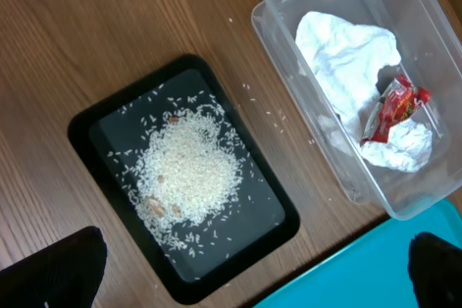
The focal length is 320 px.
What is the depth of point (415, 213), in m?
0.365
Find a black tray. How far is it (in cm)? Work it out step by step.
Position in the image: (106, 129)
Endpoints: (128, 86), (245, 268)
Apparent span = sqrt((245 - 128)^2 + (268 - 86)^2) = 216 px
Real span ≈ 28.9 cm
Depth = focal length * real span / apparent span = 320 * 28.9 / 216 = 42.8 cm
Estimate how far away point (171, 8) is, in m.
0.427
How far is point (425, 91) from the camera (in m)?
0.450
